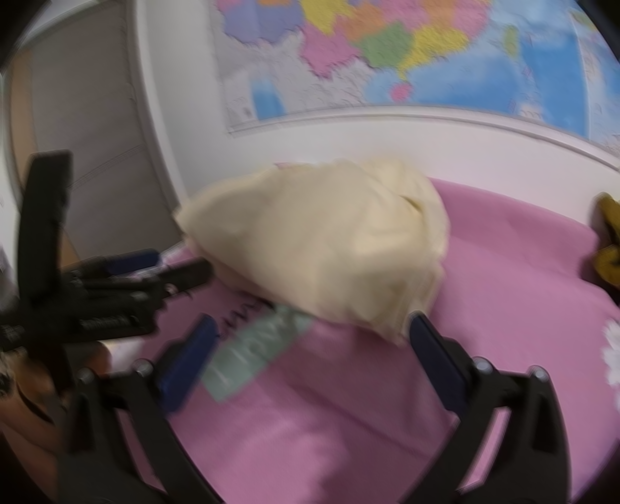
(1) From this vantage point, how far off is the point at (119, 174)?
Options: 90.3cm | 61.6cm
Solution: 90.3cm
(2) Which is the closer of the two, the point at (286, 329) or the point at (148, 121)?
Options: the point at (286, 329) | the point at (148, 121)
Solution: the point at (286, 329)
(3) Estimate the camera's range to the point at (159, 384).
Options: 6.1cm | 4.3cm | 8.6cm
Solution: 6.1cm
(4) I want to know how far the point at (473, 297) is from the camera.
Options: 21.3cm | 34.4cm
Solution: 21.3cm
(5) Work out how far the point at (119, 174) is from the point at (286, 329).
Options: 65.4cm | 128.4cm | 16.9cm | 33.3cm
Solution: 128.4cm
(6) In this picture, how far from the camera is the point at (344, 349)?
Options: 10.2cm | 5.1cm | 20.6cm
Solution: 20.6cm
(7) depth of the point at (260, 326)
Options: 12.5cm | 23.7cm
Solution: 23.7cm
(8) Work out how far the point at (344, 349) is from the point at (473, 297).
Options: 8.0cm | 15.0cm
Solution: 15.0cm
